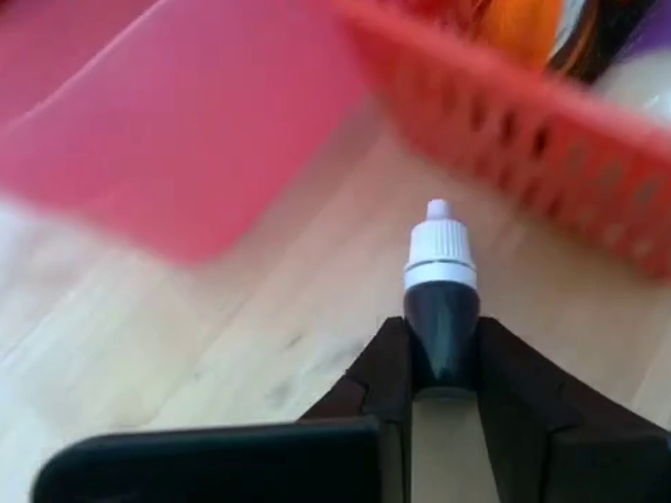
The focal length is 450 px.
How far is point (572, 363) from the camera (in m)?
0.098
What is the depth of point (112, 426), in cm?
10.4
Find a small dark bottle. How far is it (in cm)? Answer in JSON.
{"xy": [439, 302], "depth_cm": 8.8}
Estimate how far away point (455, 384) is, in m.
0.083
